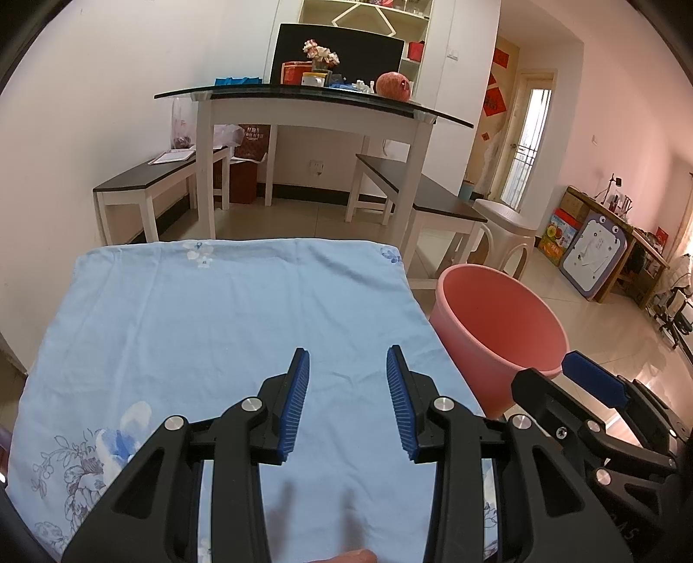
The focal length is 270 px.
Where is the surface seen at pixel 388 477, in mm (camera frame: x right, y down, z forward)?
(31, 148, 166)

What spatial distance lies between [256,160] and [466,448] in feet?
5.96

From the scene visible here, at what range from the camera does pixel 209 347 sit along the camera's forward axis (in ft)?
0.78

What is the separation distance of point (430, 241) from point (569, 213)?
1569 millimetres

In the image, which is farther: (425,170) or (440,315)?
(425,170)

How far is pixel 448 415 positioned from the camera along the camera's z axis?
0.07 meters

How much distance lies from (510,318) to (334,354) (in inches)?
12.76

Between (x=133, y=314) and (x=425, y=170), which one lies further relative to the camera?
(x=425, y=170)

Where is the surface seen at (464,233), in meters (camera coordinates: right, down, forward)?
(0.437, -0.196, 0.924)

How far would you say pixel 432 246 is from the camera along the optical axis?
1641 mm

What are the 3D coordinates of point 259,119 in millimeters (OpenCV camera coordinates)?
(-226, -425, 562)

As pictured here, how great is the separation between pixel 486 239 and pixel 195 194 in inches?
70.23

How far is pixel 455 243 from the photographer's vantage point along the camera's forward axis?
116.3cm

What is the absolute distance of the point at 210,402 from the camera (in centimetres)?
19.0

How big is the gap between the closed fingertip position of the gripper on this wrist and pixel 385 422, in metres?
0.12

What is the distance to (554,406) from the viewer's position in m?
0.08

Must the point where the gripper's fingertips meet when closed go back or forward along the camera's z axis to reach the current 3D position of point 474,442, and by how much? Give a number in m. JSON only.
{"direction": "back", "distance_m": 0.072}

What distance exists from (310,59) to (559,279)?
2.42m

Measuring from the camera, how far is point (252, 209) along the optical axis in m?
1.63

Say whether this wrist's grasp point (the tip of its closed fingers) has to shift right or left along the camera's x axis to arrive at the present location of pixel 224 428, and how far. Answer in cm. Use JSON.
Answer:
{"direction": "left", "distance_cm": 3.6}

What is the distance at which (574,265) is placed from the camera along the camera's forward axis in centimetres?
171.9

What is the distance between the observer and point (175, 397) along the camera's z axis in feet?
0.60

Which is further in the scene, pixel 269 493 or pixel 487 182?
pixel 487 182

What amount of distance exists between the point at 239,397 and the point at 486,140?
3.56 m

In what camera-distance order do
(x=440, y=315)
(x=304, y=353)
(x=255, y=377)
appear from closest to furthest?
(x=304, y=353) < (x=255, y=377) < (x=440, y=315)

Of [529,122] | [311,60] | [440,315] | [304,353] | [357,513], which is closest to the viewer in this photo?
[304,353]

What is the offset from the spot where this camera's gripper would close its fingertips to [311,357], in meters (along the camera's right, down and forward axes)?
(-0.035, 0.036, 0.123)
